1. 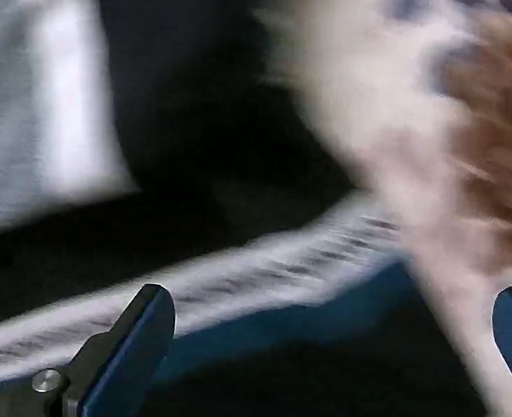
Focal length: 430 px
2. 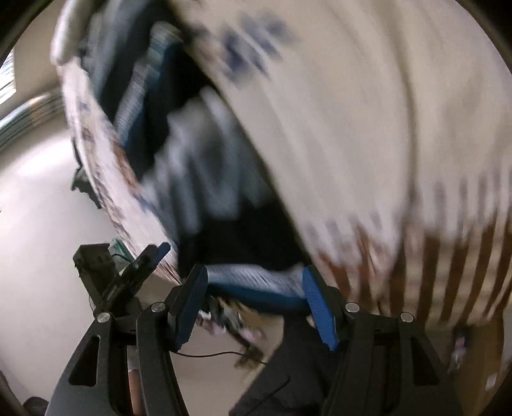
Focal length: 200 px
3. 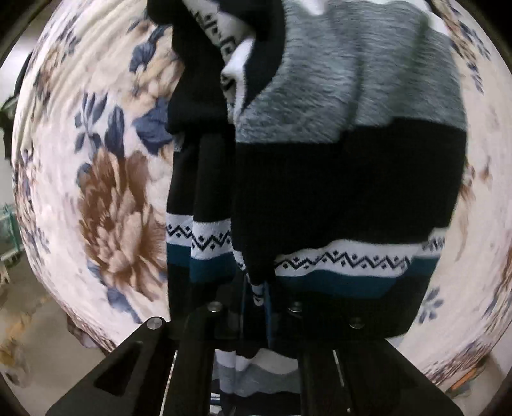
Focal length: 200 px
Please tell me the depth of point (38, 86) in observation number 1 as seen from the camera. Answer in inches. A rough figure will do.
Around 7 inches.

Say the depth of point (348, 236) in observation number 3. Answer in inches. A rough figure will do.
I'd estimate 3 inches.

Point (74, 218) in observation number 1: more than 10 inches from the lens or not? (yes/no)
no

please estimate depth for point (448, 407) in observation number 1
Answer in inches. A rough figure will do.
I'd estimate 6 inches.

